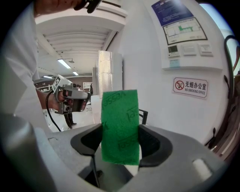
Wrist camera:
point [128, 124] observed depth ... 10 cm
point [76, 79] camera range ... 381 cm
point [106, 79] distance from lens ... 76 cm
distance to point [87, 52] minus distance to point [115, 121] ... 171 cm
